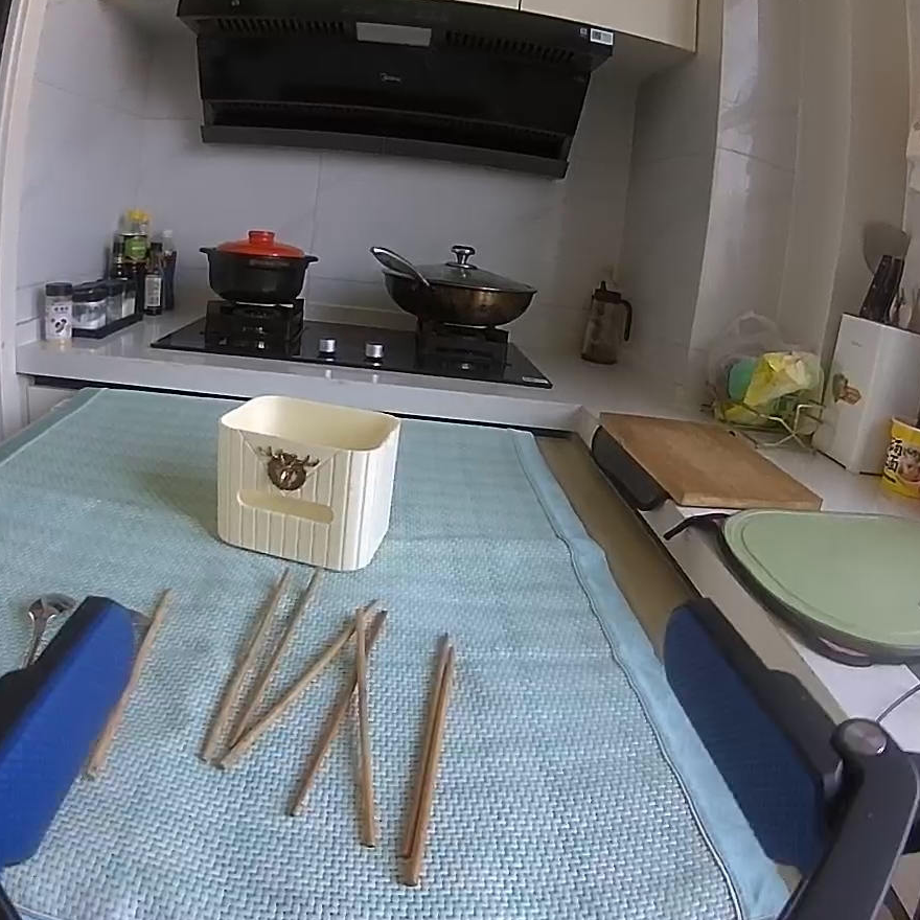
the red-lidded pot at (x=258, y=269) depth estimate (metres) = 1.27
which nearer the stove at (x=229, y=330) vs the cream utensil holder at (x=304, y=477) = cream utensil holder
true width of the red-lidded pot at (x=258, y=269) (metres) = 0.21
